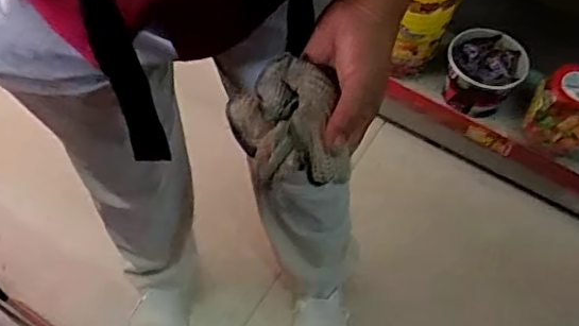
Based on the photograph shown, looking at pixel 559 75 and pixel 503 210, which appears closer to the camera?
pixel 559 75

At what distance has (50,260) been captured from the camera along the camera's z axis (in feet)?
3.731

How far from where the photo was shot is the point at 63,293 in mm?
1114

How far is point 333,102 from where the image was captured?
1.504 ft

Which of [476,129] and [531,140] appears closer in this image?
[531,140]

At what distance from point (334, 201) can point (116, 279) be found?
1.475ft

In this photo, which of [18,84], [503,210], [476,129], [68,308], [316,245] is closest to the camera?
[18,84]

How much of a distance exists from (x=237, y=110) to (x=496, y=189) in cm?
114.6

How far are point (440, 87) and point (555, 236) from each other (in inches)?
17.00

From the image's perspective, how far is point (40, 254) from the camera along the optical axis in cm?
114.4

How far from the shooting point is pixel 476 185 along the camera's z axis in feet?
4.976

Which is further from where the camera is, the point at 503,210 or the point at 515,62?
the point at 503,210

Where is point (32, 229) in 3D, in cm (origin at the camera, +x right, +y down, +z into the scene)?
(-48.2, 12.5, 116.0)

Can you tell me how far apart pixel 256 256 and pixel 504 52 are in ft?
2.007

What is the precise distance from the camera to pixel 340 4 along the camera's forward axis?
18.29 inches

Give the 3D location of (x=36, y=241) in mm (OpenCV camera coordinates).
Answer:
(-471, 146, 1153)

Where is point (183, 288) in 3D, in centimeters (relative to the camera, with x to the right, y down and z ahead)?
(-19.2, 22.7, 111.5)

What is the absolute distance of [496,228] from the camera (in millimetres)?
1405

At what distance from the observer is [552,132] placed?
111.2cm

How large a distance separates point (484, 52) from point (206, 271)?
0.673m

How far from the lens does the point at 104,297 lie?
1106mm

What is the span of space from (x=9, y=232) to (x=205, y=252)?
374 mm

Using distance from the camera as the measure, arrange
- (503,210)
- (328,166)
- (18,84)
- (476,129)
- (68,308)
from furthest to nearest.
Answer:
(503,210) > (476,129) > (68,308) > (18,84) > (328,166)
